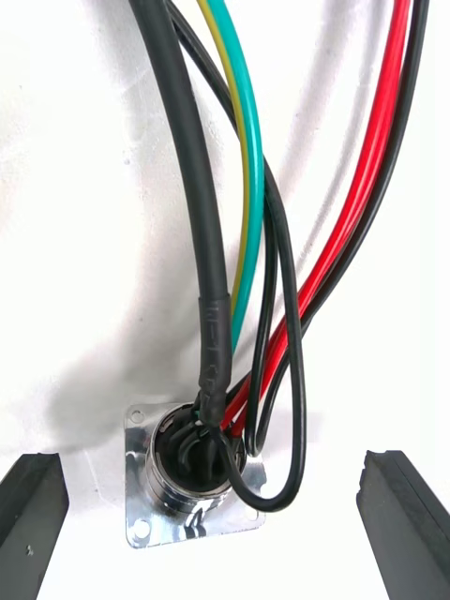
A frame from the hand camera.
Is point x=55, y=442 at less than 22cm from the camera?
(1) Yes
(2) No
(1)
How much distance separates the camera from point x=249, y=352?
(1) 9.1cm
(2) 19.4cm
(1)
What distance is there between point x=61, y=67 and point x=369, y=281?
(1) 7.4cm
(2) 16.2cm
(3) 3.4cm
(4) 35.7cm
(1)
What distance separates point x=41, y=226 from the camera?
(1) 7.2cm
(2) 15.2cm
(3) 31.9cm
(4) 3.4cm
(1)
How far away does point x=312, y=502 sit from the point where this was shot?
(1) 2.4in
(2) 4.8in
(2)
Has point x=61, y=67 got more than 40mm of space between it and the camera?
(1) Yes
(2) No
(1)
